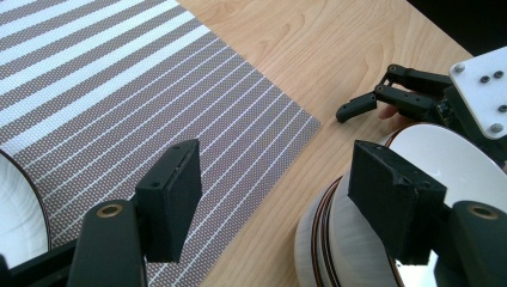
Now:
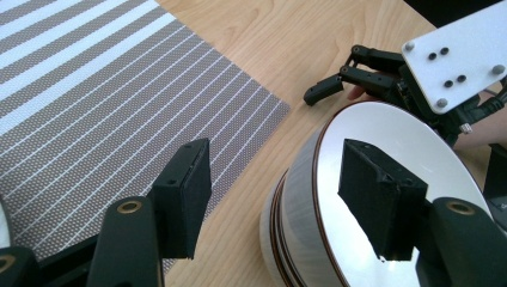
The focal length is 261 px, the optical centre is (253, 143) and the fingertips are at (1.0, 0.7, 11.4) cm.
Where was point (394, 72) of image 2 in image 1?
[432, 93]
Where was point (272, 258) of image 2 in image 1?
[312, 281]
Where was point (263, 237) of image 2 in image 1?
[301, 258]
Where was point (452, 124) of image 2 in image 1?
[498, 151]
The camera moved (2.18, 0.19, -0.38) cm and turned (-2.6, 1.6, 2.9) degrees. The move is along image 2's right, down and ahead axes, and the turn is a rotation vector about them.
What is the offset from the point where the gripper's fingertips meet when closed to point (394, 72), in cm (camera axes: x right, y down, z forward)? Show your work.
In image 1: (432, 93)
Lens distortion: small
Without the rotation = (432, 93) rotated by (2.6, -1.6, -2.9) degrees = (420, 73)
Shift in x = 420 - 394 = 26 px
Pixels from centre = 420 - 253 = 167 px
Depth = (focal length * move right - pixels from centre * move ahead) / shift = (261 * 2.18 - 167 * (-0.38)) / 26 = (568.98 - (-63.46)) / 26 = 632.44 / 26 = 24.3 cm
Right of the camera = (x - centre x) * depth / focal length = (394 - 253) * 24.3 / 261 = 13.1 cm
Down from the camera = (y - centre y) * depth / focal length = (72 - 143) * 24.3 / 261 = -6.6 cm
From the fingertips = (right, down, depth) - fingertips = (13.1, -6.6, 24.3) - (1.0, 0.7, 11.4) = (12.1, -7.3, 12.9) cm
Would closing now pinch that exact spot? no
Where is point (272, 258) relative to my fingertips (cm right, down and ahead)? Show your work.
In image 1: (312, 281)
Lens distortion: small
Without the rotation = (312, 281) rotated by (2.6, -1.6, -2.9) degrees = (310, 263)
Shift in x = 310 - 272 = 38 px
Pixels from centre = 310 - 253 = 57 px
Depth = (focal length * move right - pixels from centre * move ahead) / shift = (261 * 2.18 - 57 * (-0.38)) / 38 = (568.98 - (-21.66)) / 38 = 590.64 / 38 = 15.5 cm
Right of the camera = (x - centre x) * depth / focal length = (272 - 253) * 15.5 / 261 = 1.1 cm
Down from the camera = (y - centre y) * depth / focal length = (258 - 143) * 15.5 / 261 = 6.8 cm
From the fingertips = (right, down, depth) - fingertips = (1.1, 6.8, 15.5) - (1.0, 0.7, 11.4) = (0.1, 6.1, 4.1) cm
Would closing now pinch that exact spot? no
